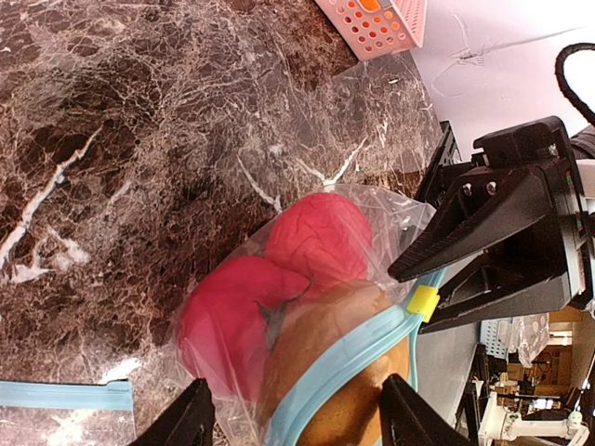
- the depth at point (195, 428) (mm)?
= 63
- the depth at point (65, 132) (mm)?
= 136
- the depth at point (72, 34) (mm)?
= 134
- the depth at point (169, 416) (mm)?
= 66
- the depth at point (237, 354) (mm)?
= 124
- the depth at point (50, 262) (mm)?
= 127
